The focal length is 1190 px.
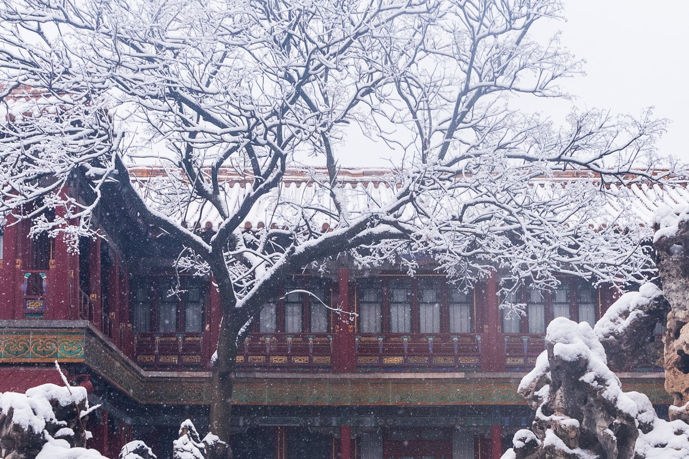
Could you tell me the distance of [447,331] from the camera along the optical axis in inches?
858

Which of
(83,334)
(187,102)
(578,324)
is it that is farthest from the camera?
(83,334)

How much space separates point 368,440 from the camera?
71.2 feet

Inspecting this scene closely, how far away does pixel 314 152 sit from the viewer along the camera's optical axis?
1603 cm

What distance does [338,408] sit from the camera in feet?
70.0

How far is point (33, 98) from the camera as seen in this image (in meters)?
15.6

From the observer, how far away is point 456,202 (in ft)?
51.3

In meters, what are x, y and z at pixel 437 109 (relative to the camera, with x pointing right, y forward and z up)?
(1.21, 15.52, 1.56)

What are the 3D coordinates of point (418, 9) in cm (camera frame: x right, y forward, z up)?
(96, 1546, 284)

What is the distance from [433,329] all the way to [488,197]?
23.3 ft

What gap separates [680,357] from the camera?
7471mm

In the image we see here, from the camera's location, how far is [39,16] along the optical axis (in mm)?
14689

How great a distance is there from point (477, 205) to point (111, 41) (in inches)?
198

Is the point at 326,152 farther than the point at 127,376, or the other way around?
the point at 127,376

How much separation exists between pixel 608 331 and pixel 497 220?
23.6ft

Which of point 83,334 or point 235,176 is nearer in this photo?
point 83,334

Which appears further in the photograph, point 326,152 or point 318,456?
point 318,456

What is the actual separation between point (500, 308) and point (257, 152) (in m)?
7.49

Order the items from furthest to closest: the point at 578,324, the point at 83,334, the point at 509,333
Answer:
the point at 509,333
the point at 83,334
the point at 578,324

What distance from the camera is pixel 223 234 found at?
14745 mm

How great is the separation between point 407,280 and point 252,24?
27.5 feet

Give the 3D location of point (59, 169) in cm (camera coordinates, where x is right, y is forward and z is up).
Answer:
(-339, 1449, 71)

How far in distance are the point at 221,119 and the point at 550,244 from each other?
15.0 feet
